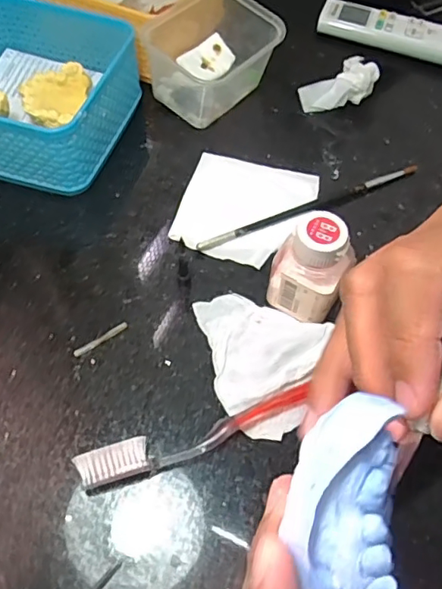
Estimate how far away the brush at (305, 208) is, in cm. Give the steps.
Edges: (196, 250), (416, 169)
Real span across the view: about 17.5 cm
Apparent span = sqrt((416 - 196)^2 + (250 - 169)^2) = 234 px
Focal length: about 540 px
Distance = focal length * real span / apparent span = 540 * 17.5 / 234 = 40.4 cm
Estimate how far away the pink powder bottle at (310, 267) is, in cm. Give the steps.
Edges: (338, 215), (286, 314)
Real span across the view: about 6.7 cm
Apparent span = sqrt((338 - 286)^2 + (314 - 215)^2) = 112 px
Distance = focal length * real span / apparent span = 540 * 6.7 / 112 = 32.3 cm
